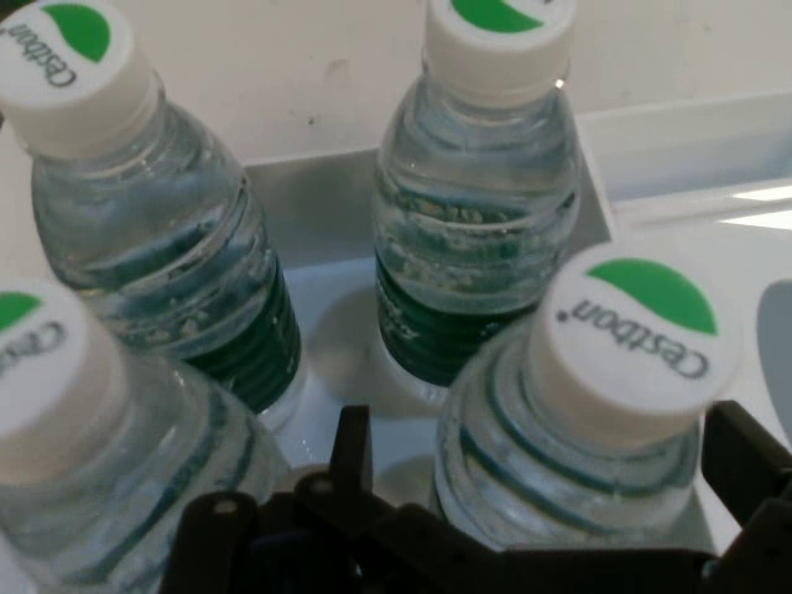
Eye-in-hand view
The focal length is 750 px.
Input: how wide the white-and-green Cestbon cap seen at 634,352 is?
Options: 12.9 cm | 1.5 cm | 3.1 cm | 6.3 cm
Output: 3.1 cm
